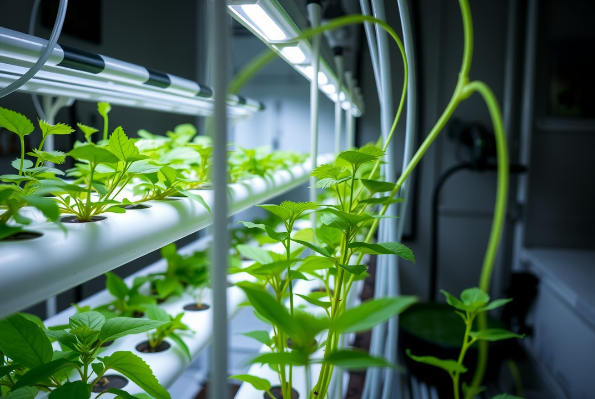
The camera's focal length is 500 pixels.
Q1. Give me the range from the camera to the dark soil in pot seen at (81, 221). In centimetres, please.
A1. 51.8

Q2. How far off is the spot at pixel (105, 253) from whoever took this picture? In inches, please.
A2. 17.5

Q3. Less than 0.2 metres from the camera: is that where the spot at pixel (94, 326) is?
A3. No

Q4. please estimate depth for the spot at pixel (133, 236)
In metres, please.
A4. 0.481

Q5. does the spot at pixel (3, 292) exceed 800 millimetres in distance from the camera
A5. No

